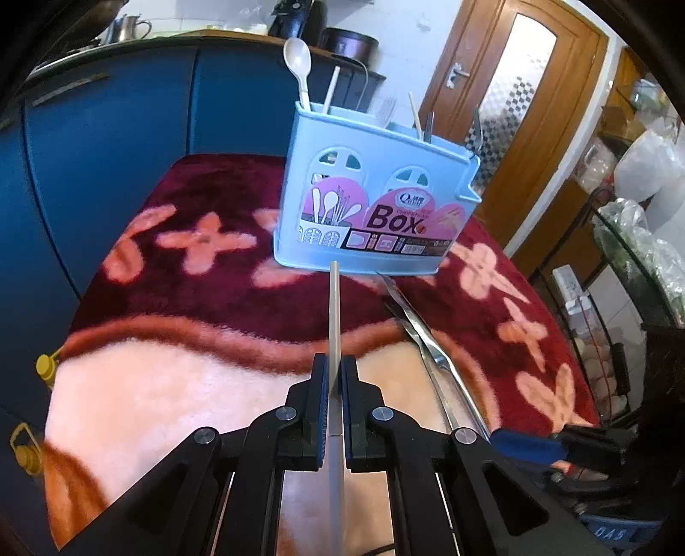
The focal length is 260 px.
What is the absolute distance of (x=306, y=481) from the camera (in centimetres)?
12.1

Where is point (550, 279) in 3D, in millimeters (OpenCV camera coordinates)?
(486, -32, 459)

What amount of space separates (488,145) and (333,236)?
4.950 ft

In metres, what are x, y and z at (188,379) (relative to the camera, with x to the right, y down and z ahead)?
(-0.093, 0.054, 0.139)

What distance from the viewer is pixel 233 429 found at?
0.13m

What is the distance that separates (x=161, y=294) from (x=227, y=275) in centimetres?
6.0

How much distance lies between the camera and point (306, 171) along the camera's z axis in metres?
0.18

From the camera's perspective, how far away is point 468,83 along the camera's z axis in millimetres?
969

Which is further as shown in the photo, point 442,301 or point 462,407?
point 442,301

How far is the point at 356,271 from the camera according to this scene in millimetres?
259

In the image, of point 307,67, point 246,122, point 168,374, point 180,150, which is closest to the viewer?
point 168,374

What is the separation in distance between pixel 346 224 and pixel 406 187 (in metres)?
0.06

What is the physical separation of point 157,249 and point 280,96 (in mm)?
726

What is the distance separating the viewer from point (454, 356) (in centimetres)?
21.1

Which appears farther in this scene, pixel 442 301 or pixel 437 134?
pixel 437 134

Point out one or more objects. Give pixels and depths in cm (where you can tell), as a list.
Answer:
- blue box (372, 205): 20.3 cm
- white spoon (299, 60)
- pale chopstick (335, 308): 14.2 cm
- brown door (513, 128): 101.9 cm
- fuzzy dark red blanket (223, 300): 19.0 cm

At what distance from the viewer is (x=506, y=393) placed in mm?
195

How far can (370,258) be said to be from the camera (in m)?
0.25
